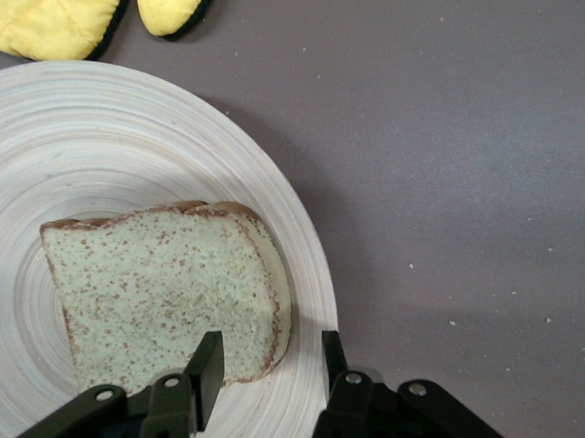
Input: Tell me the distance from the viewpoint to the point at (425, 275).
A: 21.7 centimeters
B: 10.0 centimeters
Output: A
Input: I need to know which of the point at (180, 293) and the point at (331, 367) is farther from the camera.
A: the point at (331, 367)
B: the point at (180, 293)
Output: B
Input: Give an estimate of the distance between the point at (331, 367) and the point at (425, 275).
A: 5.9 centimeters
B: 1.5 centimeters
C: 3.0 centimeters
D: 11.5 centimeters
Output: D
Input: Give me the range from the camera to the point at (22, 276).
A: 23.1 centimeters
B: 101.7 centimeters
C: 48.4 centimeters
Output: A
